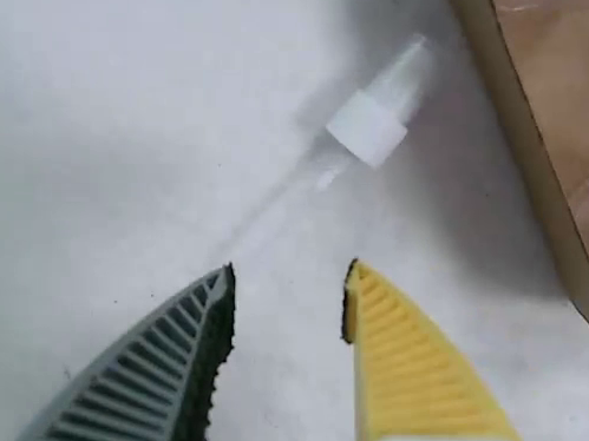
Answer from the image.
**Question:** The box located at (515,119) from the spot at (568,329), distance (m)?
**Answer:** Around 0.083 m.

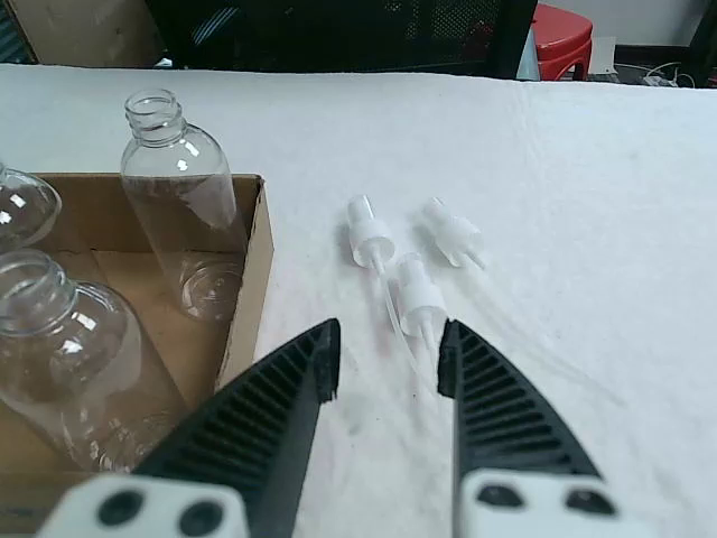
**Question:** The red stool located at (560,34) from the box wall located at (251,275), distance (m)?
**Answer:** Around 0.913 m.

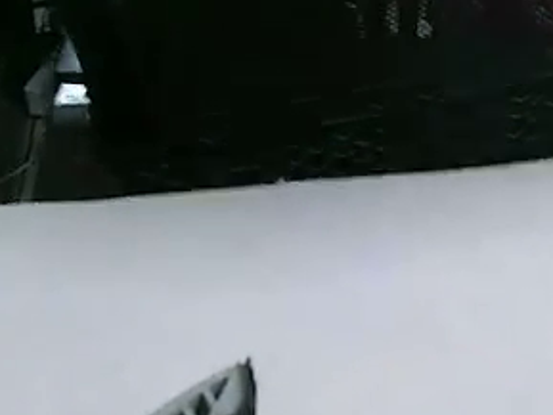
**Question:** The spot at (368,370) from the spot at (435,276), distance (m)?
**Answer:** Around 0.054 m.

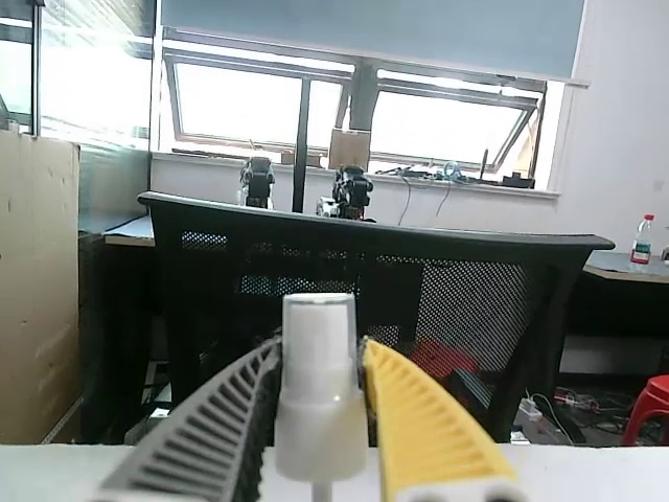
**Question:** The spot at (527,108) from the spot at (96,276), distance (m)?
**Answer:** Around 1.968 m.

